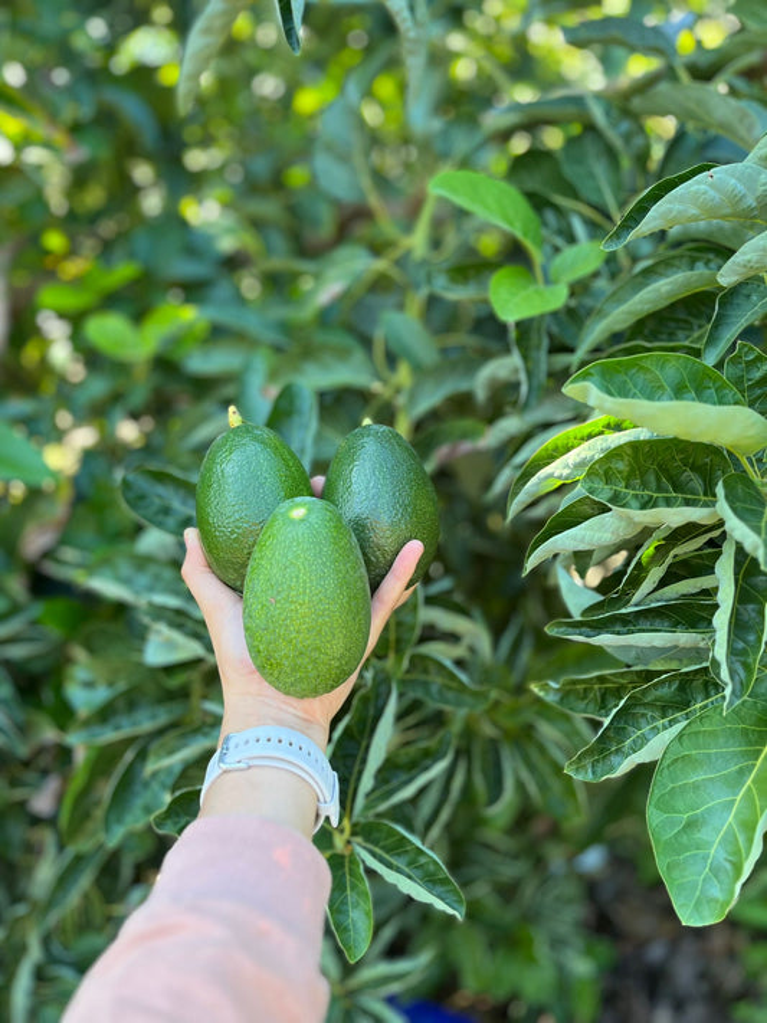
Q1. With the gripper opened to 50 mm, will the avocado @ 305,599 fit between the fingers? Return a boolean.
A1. False

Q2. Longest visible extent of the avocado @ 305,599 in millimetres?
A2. I'd guess 112 mm.

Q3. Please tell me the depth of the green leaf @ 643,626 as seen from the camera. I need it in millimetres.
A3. It's 876 mm away.

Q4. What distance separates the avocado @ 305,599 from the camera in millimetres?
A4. Roughly 835 mm.

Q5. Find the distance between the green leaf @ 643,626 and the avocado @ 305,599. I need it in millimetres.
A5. My estimate is 202 mm.

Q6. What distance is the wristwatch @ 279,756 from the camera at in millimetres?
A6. Depth: 845 mm.

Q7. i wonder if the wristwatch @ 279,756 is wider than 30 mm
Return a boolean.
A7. True

